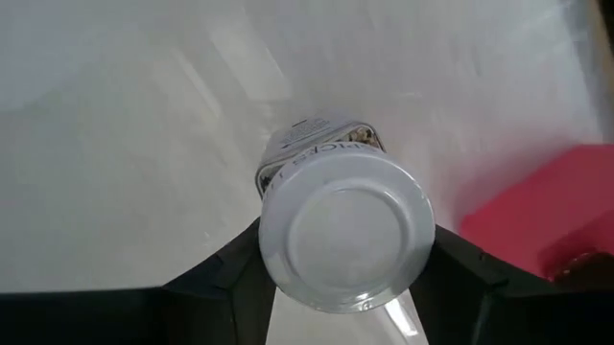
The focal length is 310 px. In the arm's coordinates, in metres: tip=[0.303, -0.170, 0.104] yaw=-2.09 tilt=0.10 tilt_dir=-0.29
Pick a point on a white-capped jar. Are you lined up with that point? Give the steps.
White-capped jar: pixel (344, 236)
Where the gripper would land: (342, 225)
Offset right in the image: about -0.001 m
Offset up in the image: about 0.010 m, ignoring height (the point only appears below the landing spot because of the viewpoint)
Image right, in the arm's axes = (cos(yaw), sin(yaw)) = (cos(-2.09), sin(-2.09)) = (-0.496, -0.868)
Image up, in the arm's axes = (-sin(yaw), cos(yaw)) = (0.868, -0.496)
Move = offset right * image right + offset up * image up = -0.001 * (-0.496, -0.868) + 0.010 * (0.868, -0.496) = (0.009, -0.004) m
Goal = tip + move = (0.303, -0.170) + (0.009, -0.004) = (0.312, -0.174) m
Distance to move = sqrt(0.009^2 + (-0.004)^2) = 0.010 m
Lined up (within 0.02 m)? 0.010 < 0.02, so yes
